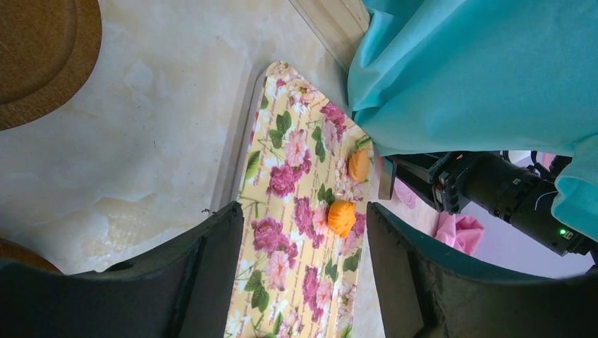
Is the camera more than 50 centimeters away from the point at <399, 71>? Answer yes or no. no
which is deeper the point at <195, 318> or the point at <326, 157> point at <326, 157>
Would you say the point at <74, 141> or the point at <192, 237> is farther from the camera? point at <74, 141>
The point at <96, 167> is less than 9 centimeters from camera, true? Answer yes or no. no
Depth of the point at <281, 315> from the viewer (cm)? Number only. 26.4
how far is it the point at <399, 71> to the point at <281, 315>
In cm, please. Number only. 27.2
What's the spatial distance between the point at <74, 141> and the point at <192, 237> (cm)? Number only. 9.4
